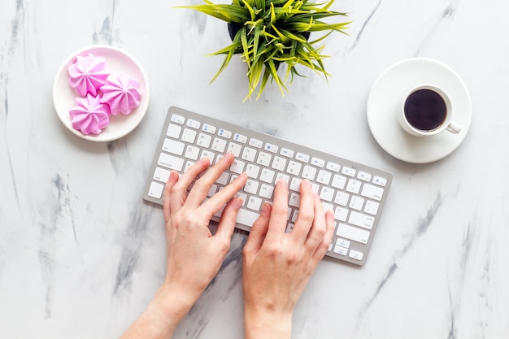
[INFO] the white coffee cup at (427, 111) distance to camera (millimetres): 834
[INFO] distance the keyboard key at (352, 233) to the small white bowl at (111, 67) (millimetres): 354
[INFO] point-to-point distance the point at (495, 209)–the white keyboard at (270, 167) (millimetres): 285
[INFO] depth to the white keyboard at (270, 167) (millimetres): 869
[INFO] camera depth of the point at (495, 209) (millimetres): 892
[INFO] the white saucer at (393, 106) camera distance (millimetres): 869
